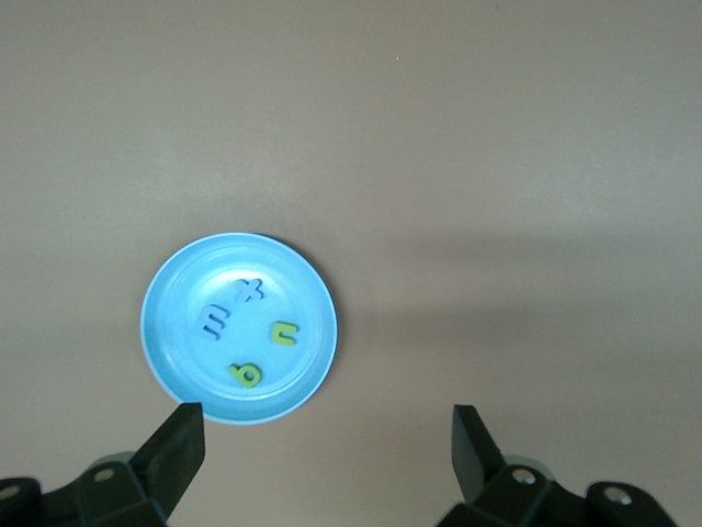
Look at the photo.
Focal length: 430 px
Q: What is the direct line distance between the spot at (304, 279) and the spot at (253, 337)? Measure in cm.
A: Roughly 8.4 cm in a straight line.
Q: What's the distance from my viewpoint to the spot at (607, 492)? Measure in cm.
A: About 9.7 cm from the camera.
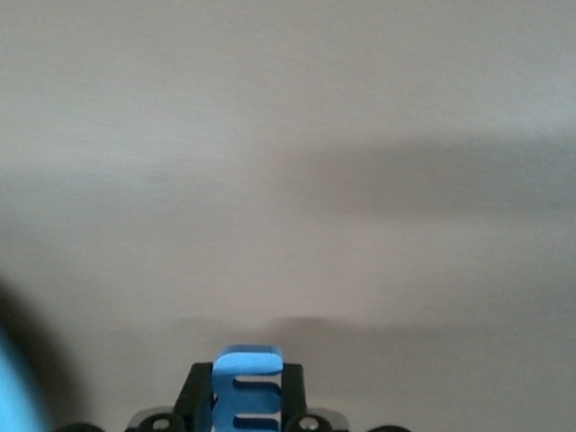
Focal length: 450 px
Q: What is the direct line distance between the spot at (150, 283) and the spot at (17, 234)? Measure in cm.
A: Roughly 6.5 cm in a straight line.
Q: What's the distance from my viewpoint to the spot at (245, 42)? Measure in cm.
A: About 18.2 cm from the camera.
